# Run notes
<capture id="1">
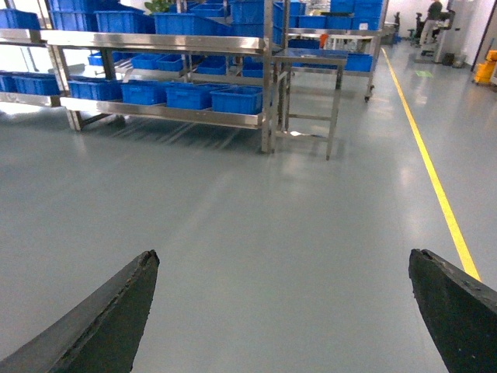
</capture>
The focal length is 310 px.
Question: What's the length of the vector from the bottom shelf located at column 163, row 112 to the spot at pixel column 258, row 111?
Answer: The distance is about 0.78 m.

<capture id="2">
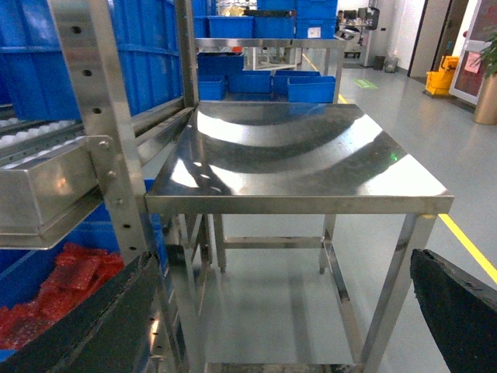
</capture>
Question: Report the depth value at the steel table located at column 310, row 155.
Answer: That's 0.70 m.

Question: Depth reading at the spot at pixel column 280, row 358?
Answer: 1.10 m or so.

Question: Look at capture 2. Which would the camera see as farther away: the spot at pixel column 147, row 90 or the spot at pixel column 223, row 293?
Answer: It would be the spot at pixel column 223, row 293.

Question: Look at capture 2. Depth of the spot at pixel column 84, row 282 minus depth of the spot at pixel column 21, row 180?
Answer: It's 0.53 m deeper.

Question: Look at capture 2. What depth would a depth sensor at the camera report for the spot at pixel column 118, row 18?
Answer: Estimated at 0.69 m.

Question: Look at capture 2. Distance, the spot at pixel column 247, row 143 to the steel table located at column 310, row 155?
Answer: Somewhere around 0.16 m.

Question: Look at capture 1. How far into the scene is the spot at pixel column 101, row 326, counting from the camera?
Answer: About 0.07 m.

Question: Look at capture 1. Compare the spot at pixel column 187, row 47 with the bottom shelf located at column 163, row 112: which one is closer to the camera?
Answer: Should be the spot at pixel column 187, row 47.

